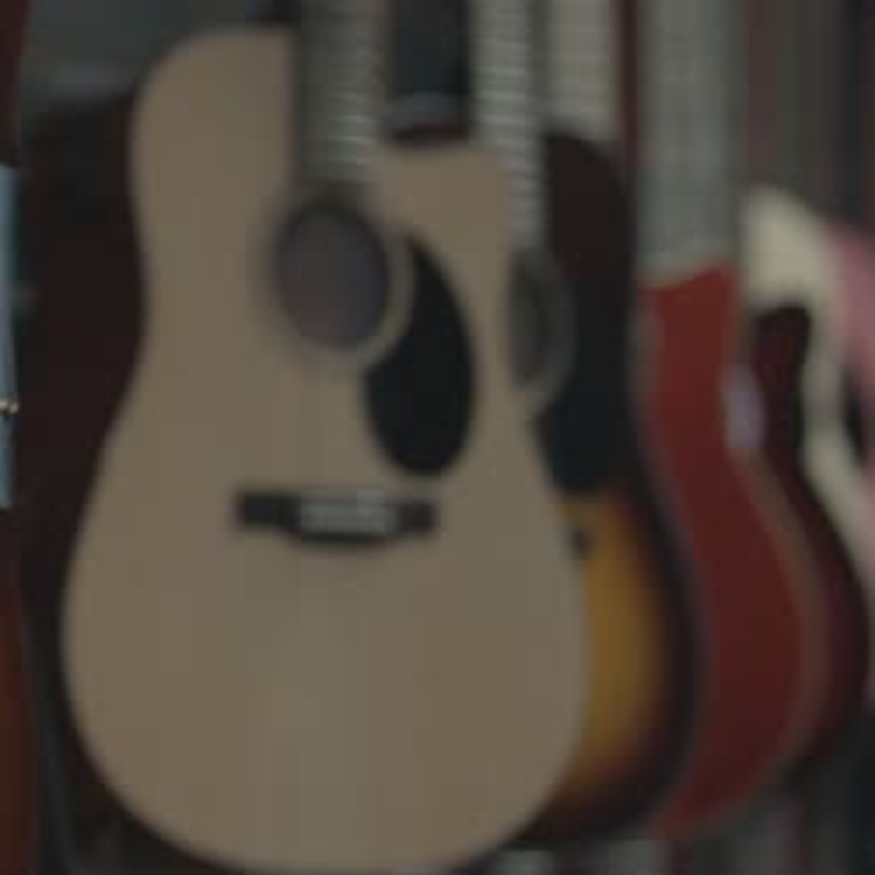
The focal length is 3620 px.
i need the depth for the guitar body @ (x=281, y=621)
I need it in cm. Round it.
232
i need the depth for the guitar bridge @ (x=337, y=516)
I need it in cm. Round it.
233
